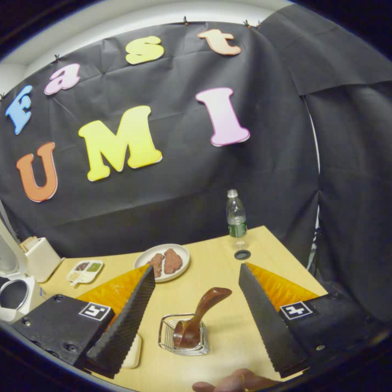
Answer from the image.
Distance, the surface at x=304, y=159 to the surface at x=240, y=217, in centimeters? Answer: It comes to 52.8 cm.
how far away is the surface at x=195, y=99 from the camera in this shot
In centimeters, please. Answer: The depth is 65.9 cm.
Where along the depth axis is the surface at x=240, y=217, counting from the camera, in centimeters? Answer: Its depth is about 52.0 cm.
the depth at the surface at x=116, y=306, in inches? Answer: Approximately 2.9 in.
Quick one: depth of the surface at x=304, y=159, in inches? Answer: The surface at x=304, y=159 sits about 28.4 in away.
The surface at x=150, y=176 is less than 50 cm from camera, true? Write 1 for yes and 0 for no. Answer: 0
